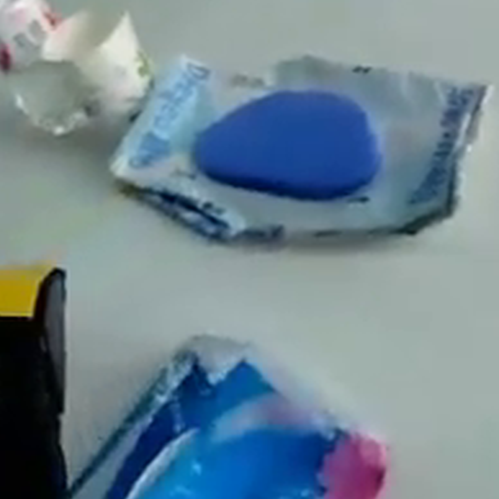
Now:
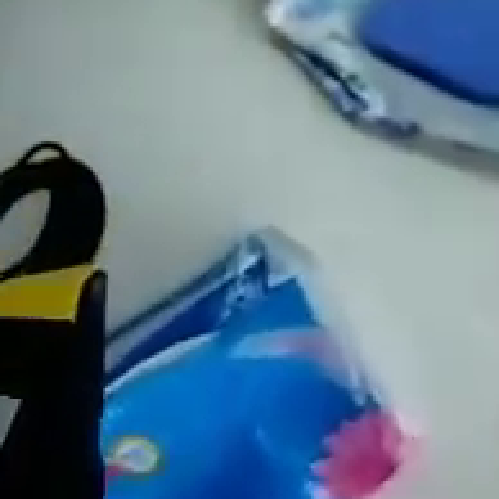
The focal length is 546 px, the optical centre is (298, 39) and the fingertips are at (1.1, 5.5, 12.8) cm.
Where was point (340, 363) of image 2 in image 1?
[303, 415]
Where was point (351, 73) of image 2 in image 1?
[205, 201]
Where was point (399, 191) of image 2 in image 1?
[280, 283]
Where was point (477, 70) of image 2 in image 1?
[311, 173]
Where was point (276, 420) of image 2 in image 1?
[274, 481]
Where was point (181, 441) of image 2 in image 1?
out of view
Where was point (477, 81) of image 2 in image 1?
[314, 180]
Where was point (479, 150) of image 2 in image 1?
[336, 233]
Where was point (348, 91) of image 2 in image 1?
[208, 217]
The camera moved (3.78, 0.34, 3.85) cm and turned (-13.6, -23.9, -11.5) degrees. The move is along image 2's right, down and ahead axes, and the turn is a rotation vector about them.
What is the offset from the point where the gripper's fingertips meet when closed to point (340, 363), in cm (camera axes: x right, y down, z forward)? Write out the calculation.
Same point in image 1: (303, 415)
Lens distortion: too large to triangulate
Depth by eye ≈ 13.9 cm
Right of the camera ≈ 1.2 cm
Down from the camera ≈ 9.5 cm
From the fingertips = (right, down, depth) − fingertips = (1.2, 9.5, 13.9) − (1.1, 5.5, 12.8) = (0.1, 4.0, 1.1) cm
Is that point where the fingertips would close? no
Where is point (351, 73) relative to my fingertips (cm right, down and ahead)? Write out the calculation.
Same point in image 1: (205, 201)
Lens distortion: too large to triangulate
Depth by eye ≈ 26.0 cm
Right of the camera = (x − centre x) × depth / focal length = (351 − 298) × 26.0 / 546 = 2.5 cm
Down from the camera = (y − centre y) × depth / focal length = (73 − 39) × 26.0 / 546 = 1.6 cm
From the fingertips = (right, down, depth) − fingertips = (2.5, 1.6, 26.0) − (1.1, 5.5, 12.8) = (1.4, -3.9, 13.2) cm
Is that point where the fingertips would close? no
